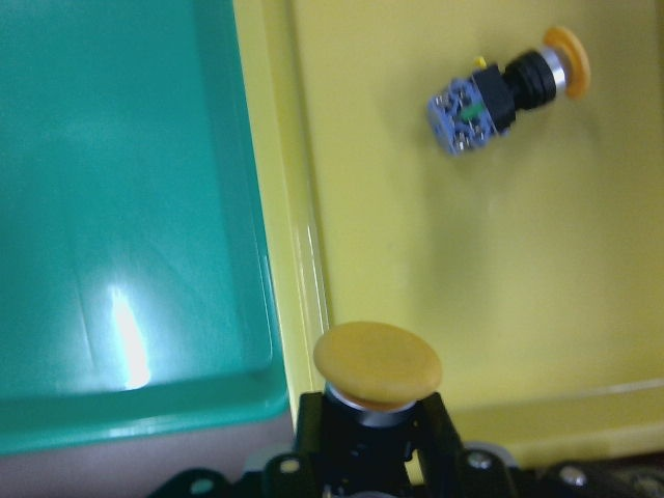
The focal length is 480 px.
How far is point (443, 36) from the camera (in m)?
0.267
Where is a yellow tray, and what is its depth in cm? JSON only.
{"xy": [515, 251], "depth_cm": 28.0}
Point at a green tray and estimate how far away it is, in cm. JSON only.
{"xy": [139, 322], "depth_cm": 28.2}
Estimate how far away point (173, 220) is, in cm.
27.7
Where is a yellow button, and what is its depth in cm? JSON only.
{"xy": [377, 363], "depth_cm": 14.8}
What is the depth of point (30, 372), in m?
0.284
